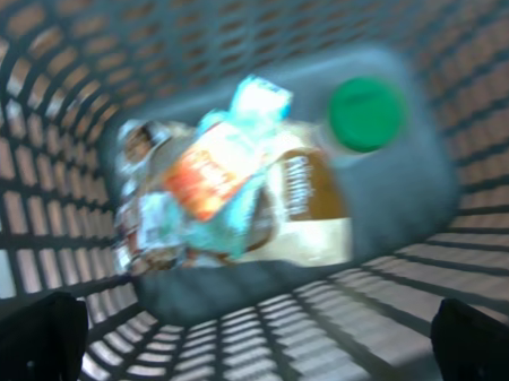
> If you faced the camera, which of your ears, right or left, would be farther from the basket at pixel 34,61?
left
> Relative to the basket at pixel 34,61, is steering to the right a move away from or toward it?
away from
